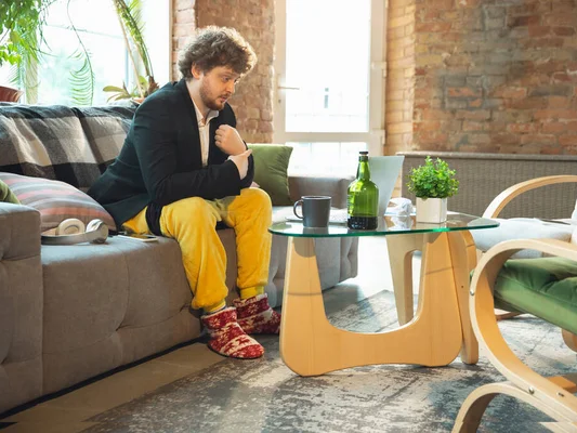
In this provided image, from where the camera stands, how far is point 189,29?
463 centimetres

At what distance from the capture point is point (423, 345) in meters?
2.32

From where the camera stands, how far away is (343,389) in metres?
2.11

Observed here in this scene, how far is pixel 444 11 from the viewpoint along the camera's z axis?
5394 mm

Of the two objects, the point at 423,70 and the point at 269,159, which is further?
the point at 423,70

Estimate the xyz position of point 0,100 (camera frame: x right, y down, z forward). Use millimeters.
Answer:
(-1271, -514, 3183)

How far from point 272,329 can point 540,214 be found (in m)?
2.69

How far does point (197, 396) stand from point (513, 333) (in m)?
1.34

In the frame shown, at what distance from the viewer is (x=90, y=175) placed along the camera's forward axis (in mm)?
2788

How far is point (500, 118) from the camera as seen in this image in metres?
5.37

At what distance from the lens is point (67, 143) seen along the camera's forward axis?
2746mm

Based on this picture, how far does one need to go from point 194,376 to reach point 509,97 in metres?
3.90

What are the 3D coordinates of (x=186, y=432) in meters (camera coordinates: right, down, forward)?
(-0.25, 0.53, 1.77)

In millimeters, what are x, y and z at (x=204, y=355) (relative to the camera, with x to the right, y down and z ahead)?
(-282, 465, 2419)

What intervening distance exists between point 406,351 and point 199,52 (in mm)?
1247

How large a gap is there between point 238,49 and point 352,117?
3.25 meters

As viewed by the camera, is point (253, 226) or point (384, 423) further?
point (253, 226)

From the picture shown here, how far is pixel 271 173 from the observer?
3527 mm

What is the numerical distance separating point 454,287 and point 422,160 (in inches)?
114

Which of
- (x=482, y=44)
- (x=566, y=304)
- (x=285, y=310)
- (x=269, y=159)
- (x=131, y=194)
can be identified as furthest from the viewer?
(x=482, y=44)

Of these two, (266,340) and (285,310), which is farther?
(266,340)

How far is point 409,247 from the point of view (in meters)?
2.56

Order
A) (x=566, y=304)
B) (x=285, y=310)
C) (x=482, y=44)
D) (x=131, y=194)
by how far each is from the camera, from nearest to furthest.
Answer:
1. (x=566, y=304)
2. (x=285, y=310)
3. (x=131, y=194)
4. (x=482, y=44)
